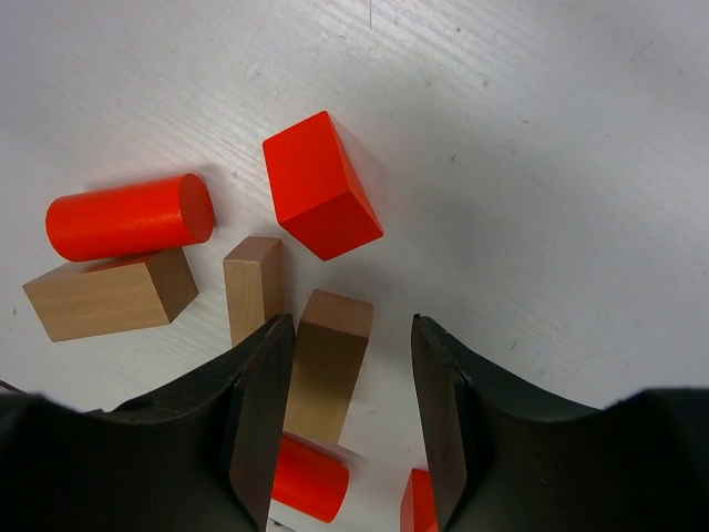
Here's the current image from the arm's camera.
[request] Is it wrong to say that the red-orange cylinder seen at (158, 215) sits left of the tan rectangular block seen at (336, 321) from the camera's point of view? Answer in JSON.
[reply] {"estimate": "no"}
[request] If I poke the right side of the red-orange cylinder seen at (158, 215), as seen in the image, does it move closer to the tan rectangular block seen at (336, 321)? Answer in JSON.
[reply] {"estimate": "no"}
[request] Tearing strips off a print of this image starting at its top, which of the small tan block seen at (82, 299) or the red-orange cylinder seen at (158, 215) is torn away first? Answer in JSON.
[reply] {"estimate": "the red-orange cylinder"}
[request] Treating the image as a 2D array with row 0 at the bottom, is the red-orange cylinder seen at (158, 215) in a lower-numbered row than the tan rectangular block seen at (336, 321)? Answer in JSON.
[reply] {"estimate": "no"}
